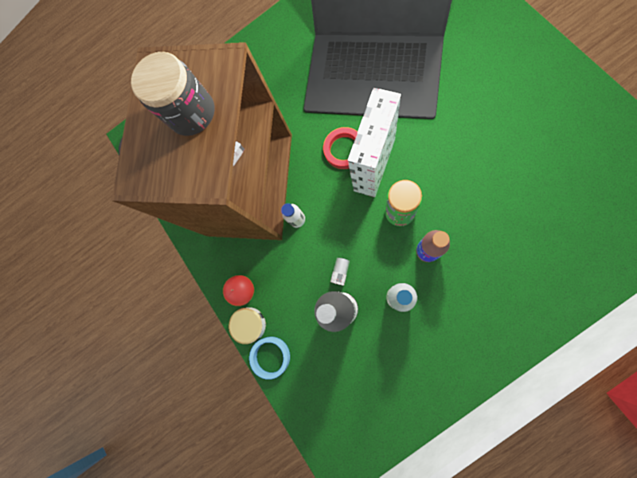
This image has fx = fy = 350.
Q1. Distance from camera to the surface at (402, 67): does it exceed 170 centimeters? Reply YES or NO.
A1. NO

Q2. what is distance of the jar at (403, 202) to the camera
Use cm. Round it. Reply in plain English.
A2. In this image, the depth of the jar at (403, 202) is roughly 73 centimeters.

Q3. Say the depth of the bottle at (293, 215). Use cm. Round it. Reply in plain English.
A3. The distance between the camera and the bottle at (293, 215) comes out to 82 centimeters.

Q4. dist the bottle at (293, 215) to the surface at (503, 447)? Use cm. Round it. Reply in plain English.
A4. The segment joining the bottle at (293, 215) and the surface at (503, 447) has a length of 151 centimeters.

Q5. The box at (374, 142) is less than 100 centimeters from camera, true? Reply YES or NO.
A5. YES

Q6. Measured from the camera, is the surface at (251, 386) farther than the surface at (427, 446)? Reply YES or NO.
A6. YES

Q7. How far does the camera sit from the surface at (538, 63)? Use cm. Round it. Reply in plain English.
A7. The surface at (538, 63) appears at a camera distance of 88 centimeters.

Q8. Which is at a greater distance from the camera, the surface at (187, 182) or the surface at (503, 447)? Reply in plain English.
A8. Looking at the surface at (187, 182) and the surface at (503, 447), the one further back is the surface at (503, 447).

